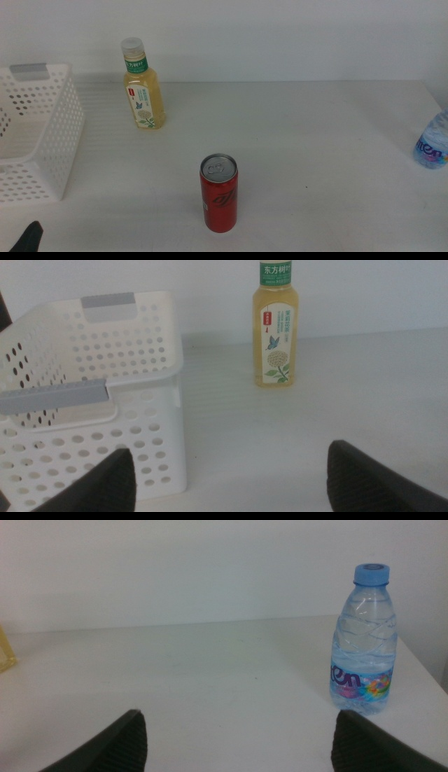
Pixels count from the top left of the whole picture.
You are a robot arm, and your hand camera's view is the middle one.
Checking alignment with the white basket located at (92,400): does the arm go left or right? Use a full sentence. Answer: The white basket located at (92,400) lies to the gripper's left.
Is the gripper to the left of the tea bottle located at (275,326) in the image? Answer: yes
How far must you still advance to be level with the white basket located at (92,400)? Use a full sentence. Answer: The gripper's remaining advance to be level with the white basket located at (92,400) is 9.8cm.
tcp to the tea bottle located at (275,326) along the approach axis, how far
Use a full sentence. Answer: The axial distance from the jaws to the tea bottle located at (275,326) is 31.9cm.
